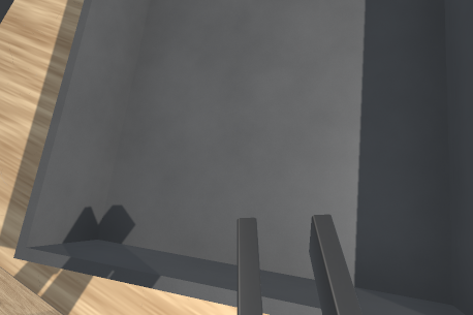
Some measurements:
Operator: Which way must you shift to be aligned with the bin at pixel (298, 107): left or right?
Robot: Right
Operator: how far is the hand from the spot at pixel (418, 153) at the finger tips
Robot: 6.8 inches
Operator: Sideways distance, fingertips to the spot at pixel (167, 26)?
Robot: Left: 3.1 inches
